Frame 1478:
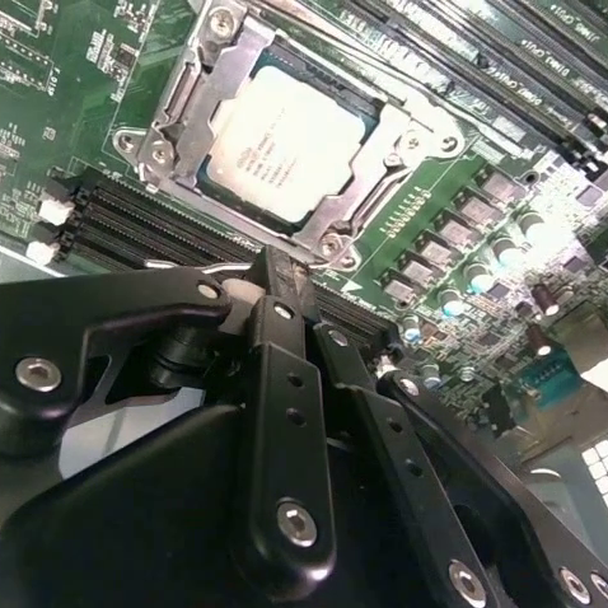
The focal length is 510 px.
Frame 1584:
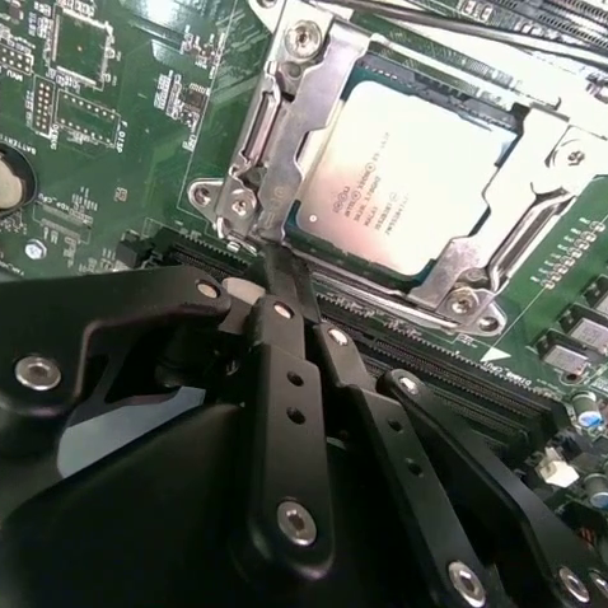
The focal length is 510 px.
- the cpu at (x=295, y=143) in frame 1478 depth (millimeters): 165
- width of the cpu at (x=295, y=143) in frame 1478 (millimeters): 49
